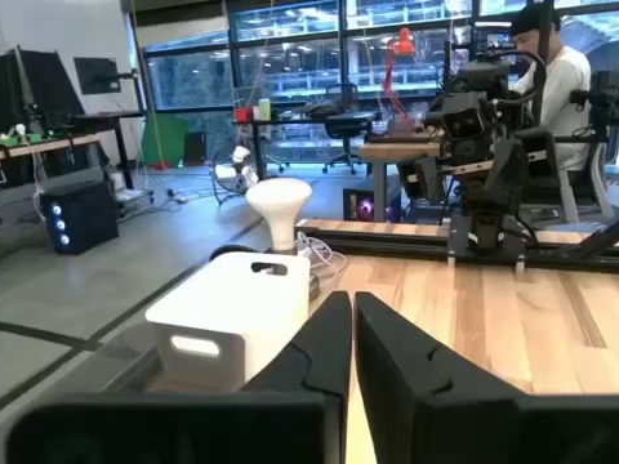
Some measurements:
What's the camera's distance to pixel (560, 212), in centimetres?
185.9 cm
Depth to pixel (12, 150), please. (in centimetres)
282.4 cm
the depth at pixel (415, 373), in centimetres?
6.4 cm
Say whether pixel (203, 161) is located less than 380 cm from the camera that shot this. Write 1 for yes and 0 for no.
0
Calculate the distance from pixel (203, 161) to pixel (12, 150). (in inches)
99.2 in
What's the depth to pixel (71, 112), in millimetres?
3496 mm
